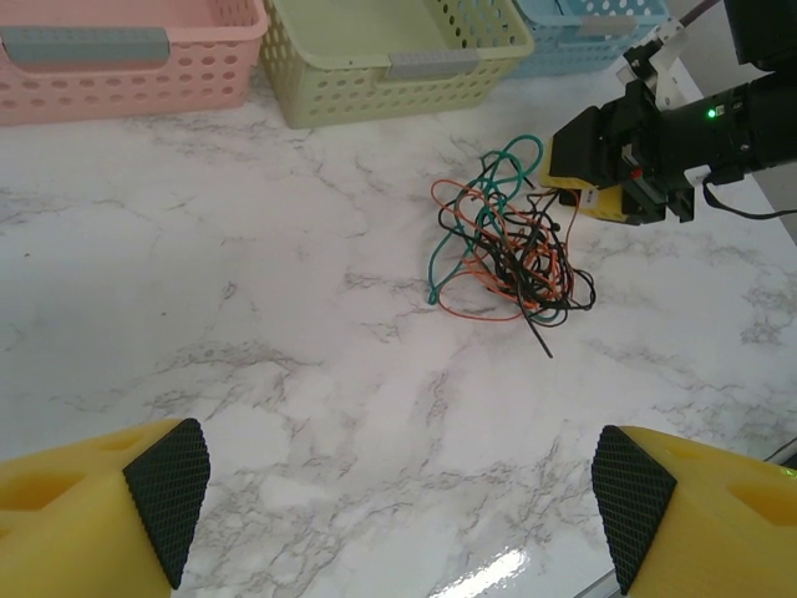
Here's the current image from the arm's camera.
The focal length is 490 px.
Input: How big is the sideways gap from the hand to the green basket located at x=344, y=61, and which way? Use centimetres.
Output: Left 4.2 centimetres.
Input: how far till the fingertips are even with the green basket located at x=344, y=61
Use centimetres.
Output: 29.0 centimetres.
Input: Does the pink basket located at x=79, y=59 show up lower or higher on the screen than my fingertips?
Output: Higher.
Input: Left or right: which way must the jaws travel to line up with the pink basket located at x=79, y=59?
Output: Left.
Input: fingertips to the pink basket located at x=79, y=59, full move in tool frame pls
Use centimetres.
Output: Left 18.3 centimetres, then up 5.8 centimetres, then forward 22.7 centimetres.
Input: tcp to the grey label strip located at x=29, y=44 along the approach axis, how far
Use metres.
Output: 0.213 metres.
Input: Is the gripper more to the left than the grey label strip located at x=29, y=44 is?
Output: Nope.
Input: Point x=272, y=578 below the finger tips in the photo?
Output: Yep.
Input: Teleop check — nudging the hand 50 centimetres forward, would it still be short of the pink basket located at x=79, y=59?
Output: Nope.
